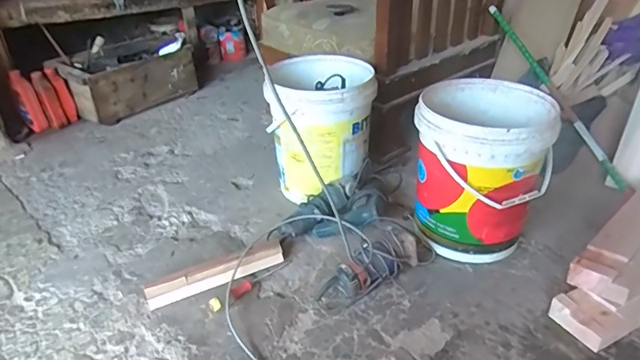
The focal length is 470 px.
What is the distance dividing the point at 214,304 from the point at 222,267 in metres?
0.107

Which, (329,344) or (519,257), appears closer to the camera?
(329,344)

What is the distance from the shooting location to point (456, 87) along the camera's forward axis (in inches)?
46.79

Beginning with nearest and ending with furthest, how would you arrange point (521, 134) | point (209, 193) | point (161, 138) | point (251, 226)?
point (521, 134) → point (251, 226) → point (209, 193) → point (161, 138)

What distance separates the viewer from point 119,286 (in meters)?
1.104

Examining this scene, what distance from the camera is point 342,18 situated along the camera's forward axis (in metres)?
1.584

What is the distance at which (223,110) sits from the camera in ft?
6.750

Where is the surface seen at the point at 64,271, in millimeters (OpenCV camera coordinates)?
(-635, 228, 1155)

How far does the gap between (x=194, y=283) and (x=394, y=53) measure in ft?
2.920

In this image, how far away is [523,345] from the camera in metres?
0.925

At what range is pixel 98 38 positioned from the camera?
2000 mm

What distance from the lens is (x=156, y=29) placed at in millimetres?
2363

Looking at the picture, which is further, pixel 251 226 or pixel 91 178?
pixel 91 178

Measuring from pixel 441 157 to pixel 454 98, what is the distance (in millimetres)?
228

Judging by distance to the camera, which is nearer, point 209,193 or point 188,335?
point 188,335

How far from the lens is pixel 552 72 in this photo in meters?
1.543

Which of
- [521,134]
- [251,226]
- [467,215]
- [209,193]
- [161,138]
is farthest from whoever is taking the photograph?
[161,138]

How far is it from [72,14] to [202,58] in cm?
72.0

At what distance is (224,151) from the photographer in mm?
1690

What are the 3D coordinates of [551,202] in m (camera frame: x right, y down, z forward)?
(0.671, 0.066, 1.348)

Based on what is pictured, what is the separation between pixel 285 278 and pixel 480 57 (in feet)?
3.716

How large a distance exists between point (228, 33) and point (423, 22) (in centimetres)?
132.2

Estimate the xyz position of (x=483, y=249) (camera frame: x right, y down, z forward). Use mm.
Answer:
(395, 167, 1122)
